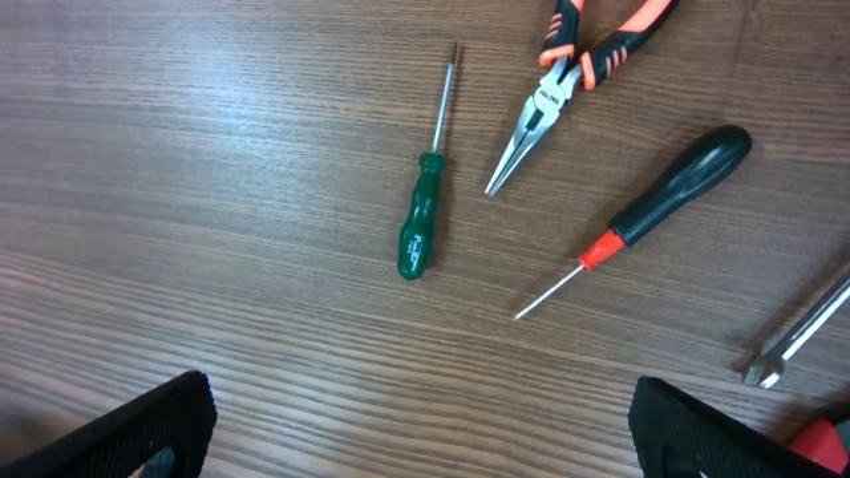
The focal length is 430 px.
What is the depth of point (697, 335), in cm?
23.3
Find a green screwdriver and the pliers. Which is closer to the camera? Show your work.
Green screwdriver: pixel (417, 234), depth ≈ 24.4 cm
Pliers: pixel (594, 67), depth ≈ 22.0 cm
Comparison: 22.0 < 24.4
Closer to the camera: pliers
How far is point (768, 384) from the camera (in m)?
0.212
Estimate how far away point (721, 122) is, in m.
0.223
